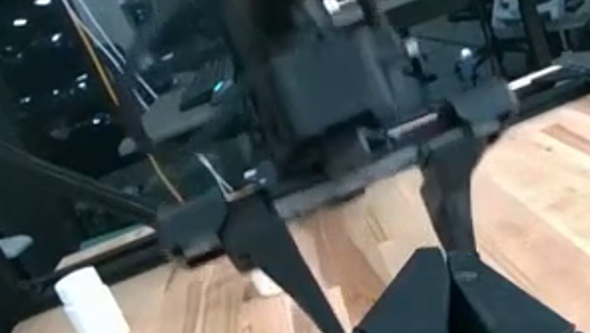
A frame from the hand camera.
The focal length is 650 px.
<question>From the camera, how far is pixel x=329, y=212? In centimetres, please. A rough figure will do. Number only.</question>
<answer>73</answer>
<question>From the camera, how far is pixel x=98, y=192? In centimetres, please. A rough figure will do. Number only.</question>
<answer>84</answer>
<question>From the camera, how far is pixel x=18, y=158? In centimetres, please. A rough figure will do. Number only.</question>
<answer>79</answer>
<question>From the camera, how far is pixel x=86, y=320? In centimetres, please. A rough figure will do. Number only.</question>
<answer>63</answer>
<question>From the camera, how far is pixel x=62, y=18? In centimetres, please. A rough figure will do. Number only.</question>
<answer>350</answer>
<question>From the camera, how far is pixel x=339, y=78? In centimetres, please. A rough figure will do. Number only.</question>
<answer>25</answer>
